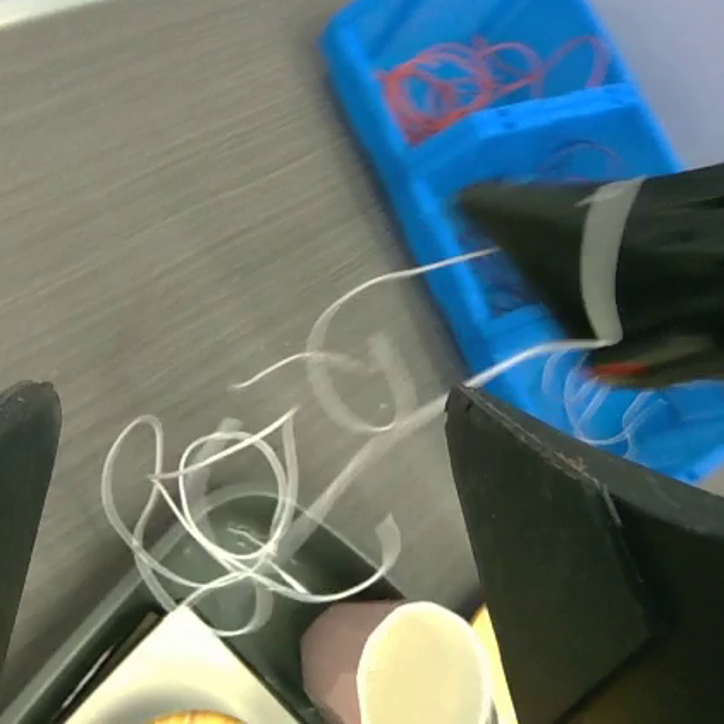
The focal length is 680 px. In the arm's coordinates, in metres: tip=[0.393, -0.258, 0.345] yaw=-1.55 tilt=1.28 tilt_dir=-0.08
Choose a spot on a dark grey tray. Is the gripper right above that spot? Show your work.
Dark grey tray: pixel (327, 564)
Spot straight below the gripper: (94, 526)
Offset right in the image ~ 0.153 m
Offset up in the image ~ -0.023 m
Image right, in the arm's axes = (cos(yaw), sin(yaw)) = (cos(-1.55), sin(-1.55)) = (0.021, -1.000)
Image up, in the arm's axes = (-sin(yaw), cos(yaw)) = (1.000, 0.021)
Move = offset right * image right + offset up * image up = 0.153 * (0.021, -1.000) + (-0.023) * (1.000, 0.021) = (-0.020, -0.153) m
Goal = tip + move = (0.393, -0.258) + (-0.020, -0.153) = (0.373, -0.411) m
Length of the move = sqrt((-0.020)**2 + (-0.153)**2) = 0.154 m
Lined up (within 0.02 m)? 0.154 >= 0.02, so no
